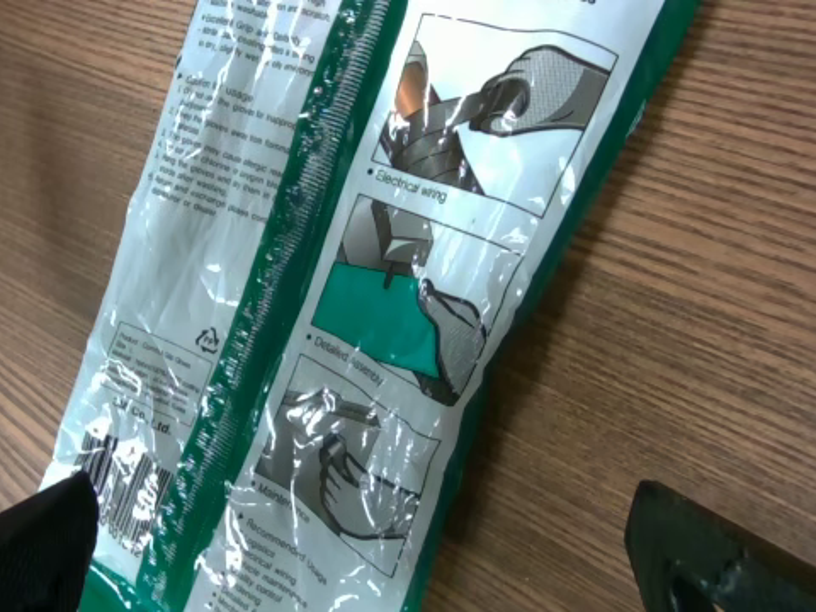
In the picture, if the packet located at (391, 133) slid a little to the right, would the sideways gap between the packet located at (391, 133) and the barcode located at (131, 483) widen?

Yes.

In the camera image, which way should you move to go from the barcode located at (131, 483) toward the packet located at (391, 133), left or right?

Right.

Pulling a blind down over this picture from the top, which disappears first: the packet located at (391, 133) or the barcode located at (131, 483)?

The packet.

